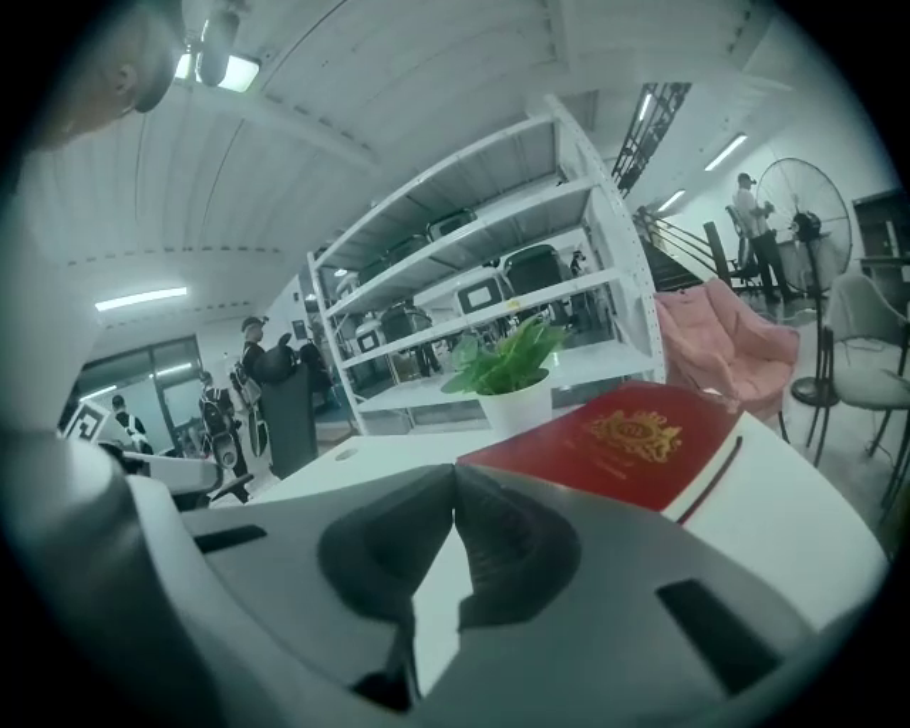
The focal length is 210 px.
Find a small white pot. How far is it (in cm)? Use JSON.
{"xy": [514, 413], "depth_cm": 25.7}
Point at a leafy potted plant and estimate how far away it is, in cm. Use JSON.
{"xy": [506, 377], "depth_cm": 27.1}
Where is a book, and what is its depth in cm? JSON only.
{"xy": [592, 451], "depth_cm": 16.4}
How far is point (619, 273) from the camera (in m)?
0.72
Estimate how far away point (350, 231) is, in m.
1.21
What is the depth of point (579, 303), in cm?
353.1
